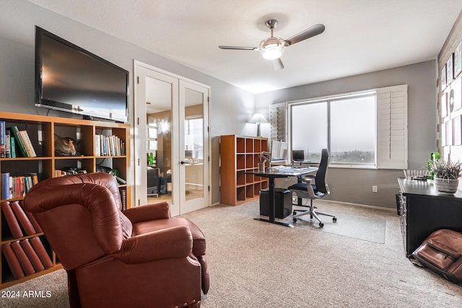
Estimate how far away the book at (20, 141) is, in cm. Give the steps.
Endpoints: (12, 126), (26, 157)
True span: about 29.1 cm
Apparent span = sqrt((26 - 12)^2 + (157 - 126)^2) = 34 px
Focal length: about 220 px
Distance from the camera = focal length * true span / apparent span = 220 * 29.1 / 34 = 188.3 cm
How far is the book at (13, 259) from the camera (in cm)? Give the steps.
Endpoints: (5, 244), (19, 278)
True span: about 30.7 cm
Apparent span = sqrt((19 - 5)^2 + (278 - 244)^2) = 37 px
Distance from the camera = focal length * true span / apparent span = 220 * 30.7 / 37 = 182.5 cm
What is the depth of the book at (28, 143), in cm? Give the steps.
Endpoints: (22, 130), (33, 157)
True span: about 25.9 cm
Apparent span = sqrt((33 - 22)^2 + (157 - 130)^2) = 29 px
Distance from the camera = focal length * true span / apparent span = 220 * 25.9 / 29 = 196.5 cm
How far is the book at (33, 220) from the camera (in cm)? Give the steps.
Endpoints: (27, 211), (38, 233)
True span: about 22.2 cm
Apparent span = sqrt((38 - 27)^2 + (233 - 211)^2) = 25 px
Distance from the camera = focal length * true span / apparent span = 220 * 22.2 / 25 = 195.4 cm
